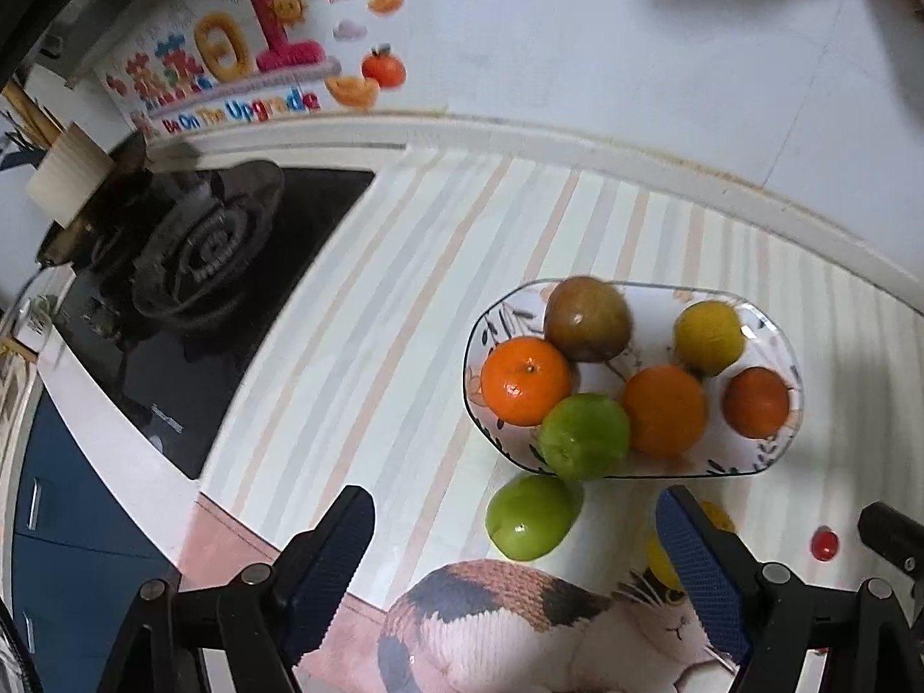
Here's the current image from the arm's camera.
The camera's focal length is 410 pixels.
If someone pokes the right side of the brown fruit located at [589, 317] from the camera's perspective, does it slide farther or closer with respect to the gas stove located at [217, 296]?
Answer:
closer
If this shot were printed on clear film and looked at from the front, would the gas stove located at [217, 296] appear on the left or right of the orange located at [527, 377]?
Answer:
left
